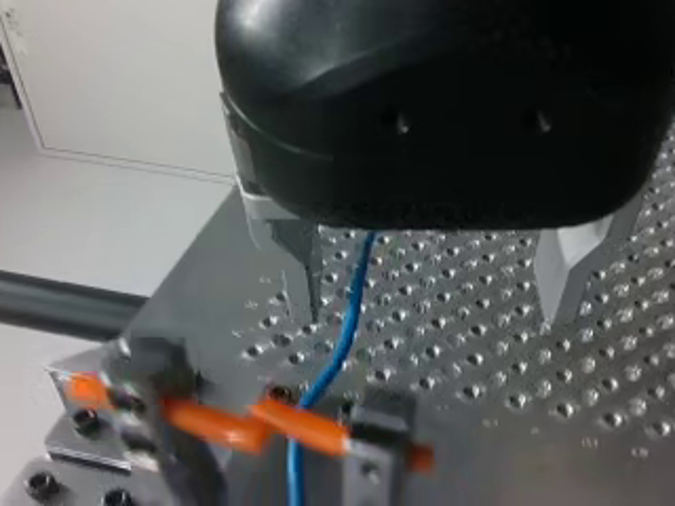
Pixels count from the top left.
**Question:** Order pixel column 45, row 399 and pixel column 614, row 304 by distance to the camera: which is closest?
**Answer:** Pixel column 614, row 304

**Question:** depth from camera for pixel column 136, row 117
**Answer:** 162.0 cm

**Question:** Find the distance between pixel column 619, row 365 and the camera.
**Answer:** 29.0 cm

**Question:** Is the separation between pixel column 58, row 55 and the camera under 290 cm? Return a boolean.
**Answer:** True

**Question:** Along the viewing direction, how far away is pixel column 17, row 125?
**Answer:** 190.1 cm

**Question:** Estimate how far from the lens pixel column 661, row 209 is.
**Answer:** 39.3 cm

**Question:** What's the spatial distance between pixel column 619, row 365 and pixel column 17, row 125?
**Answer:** 195.7 cm

